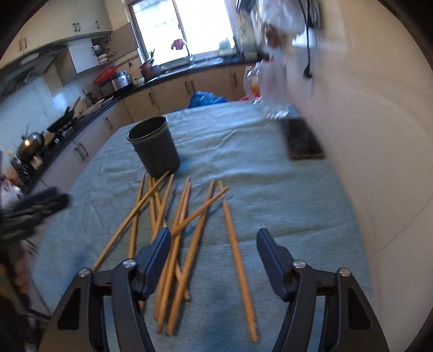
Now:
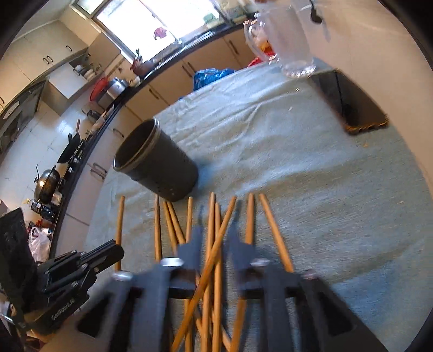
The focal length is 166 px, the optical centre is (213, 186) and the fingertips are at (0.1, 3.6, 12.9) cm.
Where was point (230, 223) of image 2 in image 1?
[196, 195]
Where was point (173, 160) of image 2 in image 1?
[167, 149]
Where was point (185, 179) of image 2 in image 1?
[170, 165]
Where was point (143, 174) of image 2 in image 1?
[146, 149]
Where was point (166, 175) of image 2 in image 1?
[160, 156]
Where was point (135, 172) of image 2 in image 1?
[139, 147]
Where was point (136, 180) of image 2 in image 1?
[137, 152]
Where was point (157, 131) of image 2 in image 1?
[166, 125]
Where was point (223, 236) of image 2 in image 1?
[189, 202]
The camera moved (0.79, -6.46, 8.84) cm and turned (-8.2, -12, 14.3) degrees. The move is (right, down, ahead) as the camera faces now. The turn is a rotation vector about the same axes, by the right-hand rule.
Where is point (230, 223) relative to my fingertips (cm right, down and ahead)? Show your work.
Same point in image 1: (196, 195)
Lens distortion: small
With the camera's turn undone = (196, 195) rotated by (8.2, 12, -14.3) degrees = (230, 171)
Parallax in y = 171 - 223 = -52 px
Pixels from centre = 171 - 186 = -15 px
Depth = (focal length * move down - pixels from centre * move ahead) / parallax = (166 * (-6.46) - (-15) * 8.84) / (-52) = (-1072.36 - (-132.6)) / (-52) = -939.76 / (-52) = 18.1 cm
Right of the camera = (x - centre x) * depth / focal length = (230 - 213) * 18.1 / 166 = 1.9 cm
Down from the camera = (y - centre y) * depth / focal length = (223 - 186) * 18.1 / 166 = 4.0 cm
Offset = (right, down, depth) - fingertips = (1.9, 4.0, 18.1) - (0.1, 3.6, 12.9) = (1.8, 0.4, 5.2) cm
If I closed now, would that point be between the fingertips? no
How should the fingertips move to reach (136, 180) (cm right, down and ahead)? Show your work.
Same point in image 1: (137, 152)
Lens distortion: small
With the camera's turn undone = (137, 152) rotated by (8.2, 12, -14.3) degrees = (166, 145)
Parallax in y = 145 - 180 = -35 px
Pixels from centre = 145 - 186 = -41 px
Depth = (focal length * move down - pixels from centre * move ahead) / parallax = (166 * (-6.46) - (-41) * 8.84) / (-35) = (-1072.36 - (-362.44)) / (-35) = -709.92 / (-35) = 20.3 cm
Right of the camera ~ -10.2 cm
Down from the camera ~ -0.9 cm
Offset = (right, down, depth) - fingertips = (-10.2, -0.9, 20.3) - (0.1, 3.6, 12.9) = (-10.3, -4.5, 7.4) cm
If I closed now, would that point be between the fingertips? no
